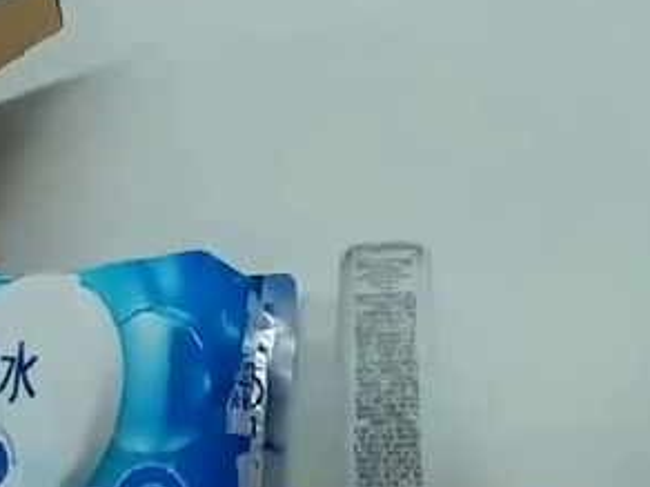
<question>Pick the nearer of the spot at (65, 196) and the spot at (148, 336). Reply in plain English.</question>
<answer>That's the spot at (148, 336).</answer>
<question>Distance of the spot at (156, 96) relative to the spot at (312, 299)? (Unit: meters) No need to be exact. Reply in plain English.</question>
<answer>Just about 0.16 meters.</answer>
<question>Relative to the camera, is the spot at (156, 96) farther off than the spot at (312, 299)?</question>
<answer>yep</answer>
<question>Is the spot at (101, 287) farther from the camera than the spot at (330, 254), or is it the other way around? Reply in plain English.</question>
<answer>My answer is the spot at (330, 254).</answer>
